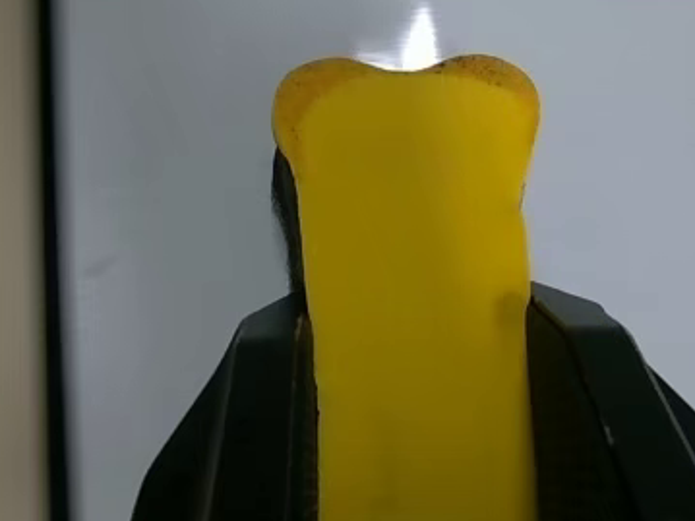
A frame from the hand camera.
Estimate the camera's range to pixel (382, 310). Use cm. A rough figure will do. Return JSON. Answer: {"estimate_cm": 9}
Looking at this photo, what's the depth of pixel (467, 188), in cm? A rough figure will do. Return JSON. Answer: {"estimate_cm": 9}
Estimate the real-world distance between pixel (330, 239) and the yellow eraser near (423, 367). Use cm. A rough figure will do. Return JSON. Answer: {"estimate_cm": 2}
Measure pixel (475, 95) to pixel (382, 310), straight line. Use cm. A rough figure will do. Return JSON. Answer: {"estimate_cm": 3}
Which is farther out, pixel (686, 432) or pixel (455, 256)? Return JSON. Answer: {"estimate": "pixel (455, 256)"}
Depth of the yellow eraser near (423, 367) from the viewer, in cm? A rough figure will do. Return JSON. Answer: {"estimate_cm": 9}
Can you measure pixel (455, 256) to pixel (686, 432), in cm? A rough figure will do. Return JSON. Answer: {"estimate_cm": 3}
